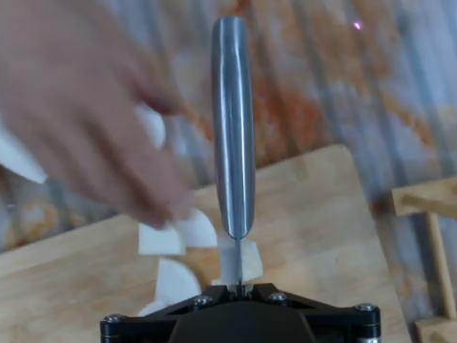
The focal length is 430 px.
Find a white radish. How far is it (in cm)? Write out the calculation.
Location: (197, 229)
Edges: (183, 238), (212, 223)
Size in the image = √((212 − 183)² + (238 − 223)²) = 33 px
Physical size ≈ 2.6 cm
Depth = focal length × physical size ÷ size in the image = 430 × 2.6 ÷ 33 = 33.9 cm
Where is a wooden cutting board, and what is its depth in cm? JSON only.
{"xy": [40, 291], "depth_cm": 35.0}
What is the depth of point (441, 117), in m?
0.37
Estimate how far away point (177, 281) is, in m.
0.34
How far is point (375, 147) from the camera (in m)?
0.37
